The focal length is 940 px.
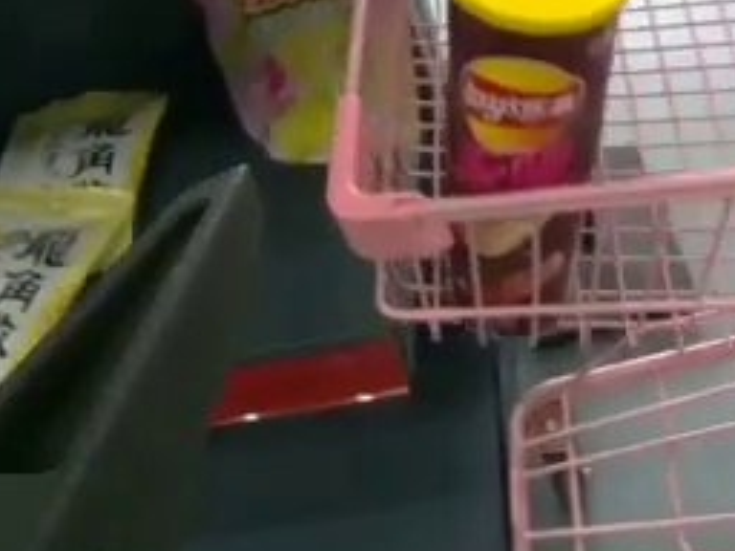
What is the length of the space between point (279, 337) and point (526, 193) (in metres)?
0.310

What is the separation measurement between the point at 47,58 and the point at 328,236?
0.307 meters

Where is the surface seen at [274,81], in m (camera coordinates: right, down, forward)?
(-0.066, -0.141, 0.702)

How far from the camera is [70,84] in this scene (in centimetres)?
84.2

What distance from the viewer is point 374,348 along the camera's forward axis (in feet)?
2.057

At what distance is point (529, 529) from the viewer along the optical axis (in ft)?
3.286

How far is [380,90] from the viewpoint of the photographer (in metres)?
0.480

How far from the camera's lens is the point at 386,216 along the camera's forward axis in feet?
1.275

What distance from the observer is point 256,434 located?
3.481 ft

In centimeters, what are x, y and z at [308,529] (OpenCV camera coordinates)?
(-5.5, 25.5, 98.5)

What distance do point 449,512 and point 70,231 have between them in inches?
17.82

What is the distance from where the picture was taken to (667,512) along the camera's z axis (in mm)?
1034

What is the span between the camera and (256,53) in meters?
0.696

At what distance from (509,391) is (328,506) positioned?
0.744 feet

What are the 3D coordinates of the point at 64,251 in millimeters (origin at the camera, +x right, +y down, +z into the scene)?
(-210, -18, 717)

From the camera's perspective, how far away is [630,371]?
1.046 meters
